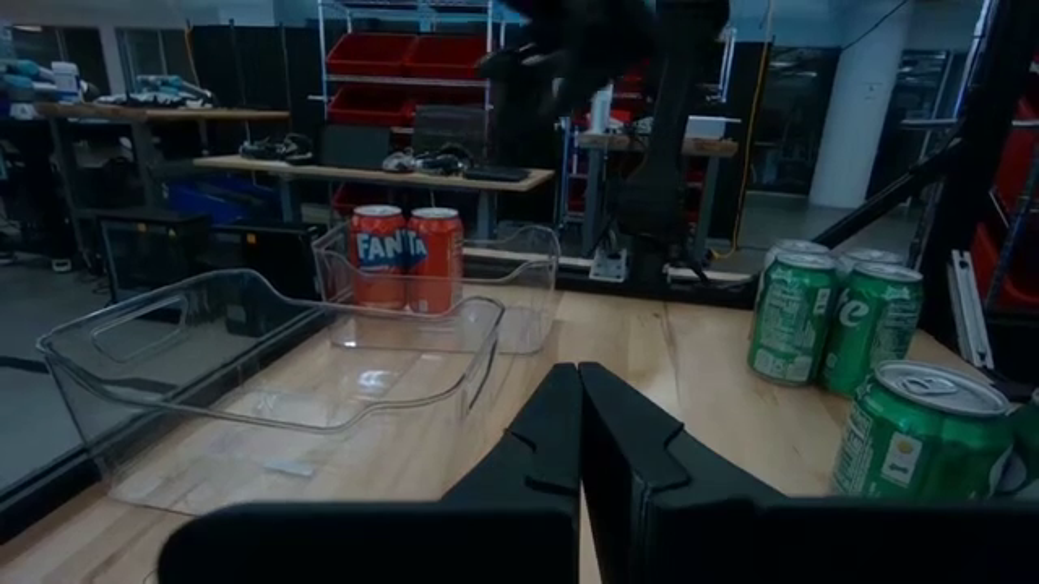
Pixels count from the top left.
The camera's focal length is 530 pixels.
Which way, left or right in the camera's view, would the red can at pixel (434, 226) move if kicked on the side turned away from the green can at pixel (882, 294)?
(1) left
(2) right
(2) right
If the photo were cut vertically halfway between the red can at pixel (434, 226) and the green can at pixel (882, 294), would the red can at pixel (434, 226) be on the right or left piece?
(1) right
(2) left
(2) left
